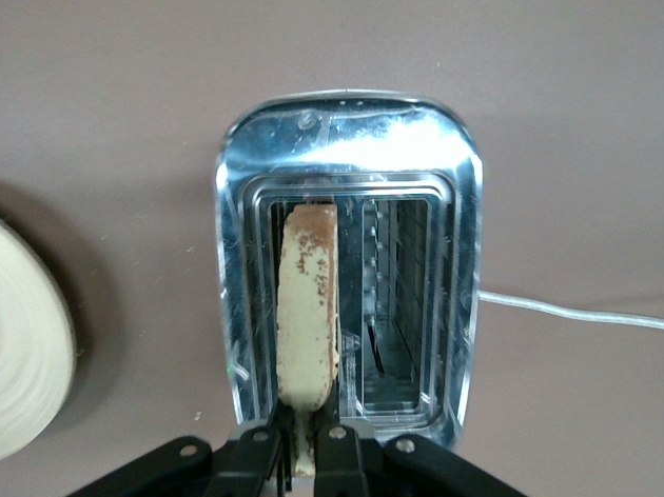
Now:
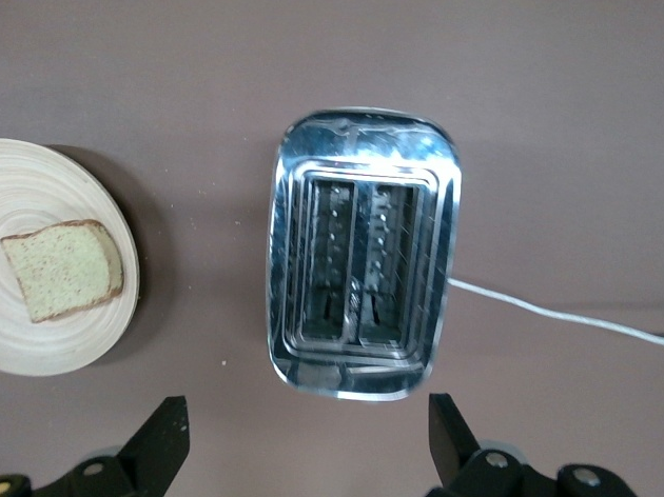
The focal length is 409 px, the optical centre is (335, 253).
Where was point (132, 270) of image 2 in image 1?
[61, 325]
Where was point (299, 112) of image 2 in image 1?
[251, 101]
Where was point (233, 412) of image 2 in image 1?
hidden
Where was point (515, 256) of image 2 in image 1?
[535, 253]
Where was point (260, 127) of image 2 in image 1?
[203, 126]
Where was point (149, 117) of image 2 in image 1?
[55, 127]
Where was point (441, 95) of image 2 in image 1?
[428, 62]
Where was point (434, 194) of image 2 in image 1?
[448, 206]
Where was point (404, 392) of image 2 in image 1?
hidden
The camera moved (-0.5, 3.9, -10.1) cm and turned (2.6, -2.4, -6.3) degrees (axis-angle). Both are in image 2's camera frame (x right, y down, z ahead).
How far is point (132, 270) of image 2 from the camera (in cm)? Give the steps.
Same point in image 1: (61, 325)
Lens distortion: small
Corrected for the turn = (61, 325) rotated by (-2.6, 2.4, 6.3) degrees = (76, 313)
Shift in x = 76 − 132 = -56 px
Pixels from centre = 76 − 335 = -259 px
Depth = (focal length × move right − pixels from centre × move ahead) ÷ shift = (409 × (-0.5) − (-259) × (-10.1)) ÷ (-56) = (-204.5 − 2615.9) ÷ (-56) = -2820.4 ÷ (-56) = 50.4 cm
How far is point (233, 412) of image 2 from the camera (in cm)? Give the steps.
Same point in image 1: hidden, so can't triangulate
Depth by eye ≈ 57.3 cm
